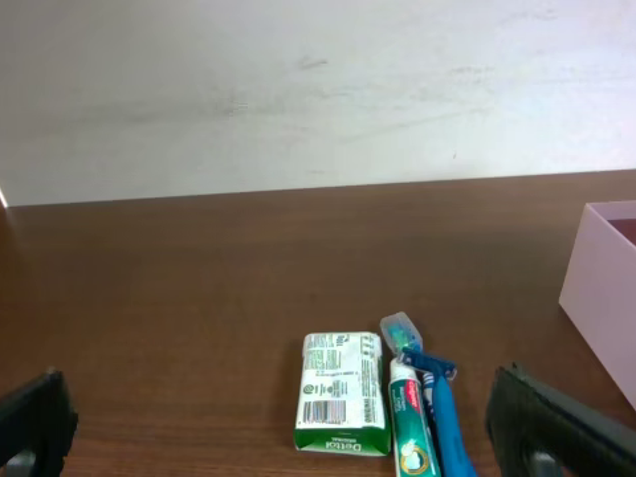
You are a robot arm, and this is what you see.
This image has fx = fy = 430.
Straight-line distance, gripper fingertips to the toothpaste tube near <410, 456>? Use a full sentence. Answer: The straight-line distance between the gripper tips and the toothpaste tube near <410, 456> is 185mm.
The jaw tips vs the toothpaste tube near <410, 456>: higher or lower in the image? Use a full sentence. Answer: In the image, the jaw tips appear higher than the toothpaste tube near <410, 456>.
